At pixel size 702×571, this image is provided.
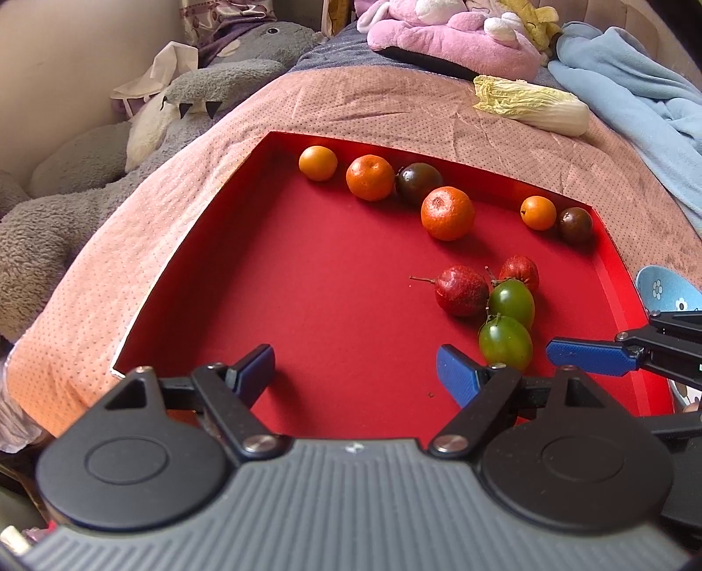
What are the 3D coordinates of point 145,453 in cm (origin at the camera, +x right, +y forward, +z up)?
(-4.3, 4.8, -3.7)

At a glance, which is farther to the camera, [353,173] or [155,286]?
[353,173]

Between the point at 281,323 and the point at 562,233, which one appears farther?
the point at 562,233

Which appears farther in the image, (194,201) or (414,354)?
(194,201)

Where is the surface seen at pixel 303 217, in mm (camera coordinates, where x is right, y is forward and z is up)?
(-40, 245, 41)

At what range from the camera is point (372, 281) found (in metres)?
0.213

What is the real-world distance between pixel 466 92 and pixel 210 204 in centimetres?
47.7

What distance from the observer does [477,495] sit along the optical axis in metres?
0.042

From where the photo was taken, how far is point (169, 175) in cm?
29.0

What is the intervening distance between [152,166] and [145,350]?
2.197 feet

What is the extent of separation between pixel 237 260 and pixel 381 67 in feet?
1.549

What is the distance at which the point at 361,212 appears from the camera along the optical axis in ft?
0.840

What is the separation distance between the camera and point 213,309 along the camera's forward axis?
181 millimetres

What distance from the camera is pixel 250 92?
72.5 centimetres

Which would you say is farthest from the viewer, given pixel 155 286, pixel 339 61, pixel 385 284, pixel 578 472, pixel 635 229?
pixel 339 61

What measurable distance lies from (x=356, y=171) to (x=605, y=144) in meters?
0.510

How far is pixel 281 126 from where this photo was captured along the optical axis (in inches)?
13.30

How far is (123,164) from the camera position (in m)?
0.706

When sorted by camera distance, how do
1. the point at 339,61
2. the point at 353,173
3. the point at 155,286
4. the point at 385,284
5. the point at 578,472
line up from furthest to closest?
the point at 339,61
the point at 353,173
the point at 385,284
the point at 155,286
the point at 578,472

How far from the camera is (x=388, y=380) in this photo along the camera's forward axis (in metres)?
0.169

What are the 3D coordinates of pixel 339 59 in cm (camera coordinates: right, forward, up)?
(-3.4, 57.6, 43.7)

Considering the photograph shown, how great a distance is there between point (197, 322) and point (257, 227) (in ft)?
0.285

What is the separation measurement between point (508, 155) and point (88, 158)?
3.208 ft
